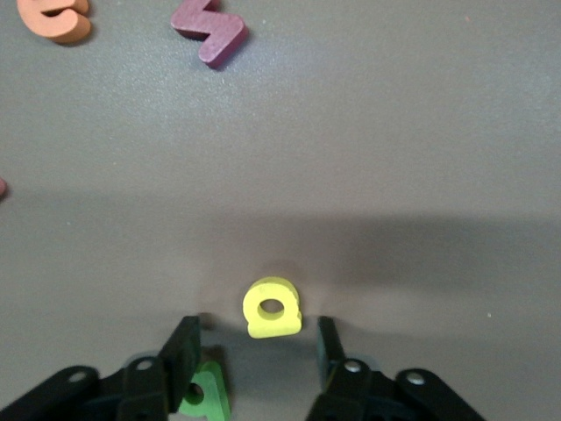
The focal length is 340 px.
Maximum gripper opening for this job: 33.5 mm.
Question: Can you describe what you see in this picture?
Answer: Several colourful letter-shaped pieces lie on a plain grey surface, with two black gripper fingers reaching in from the bottom edge.

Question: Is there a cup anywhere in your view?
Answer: No, there isn't.

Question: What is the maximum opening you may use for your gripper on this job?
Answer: 33.5 mm

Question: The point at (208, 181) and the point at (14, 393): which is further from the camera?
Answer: point at (14, 393)

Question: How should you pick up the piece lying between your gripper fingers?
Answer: Lower the open fingers to either side of it and close gently, keeping clear of the nearby piece.

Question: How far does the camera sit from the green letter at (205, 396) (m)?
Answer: 0.158

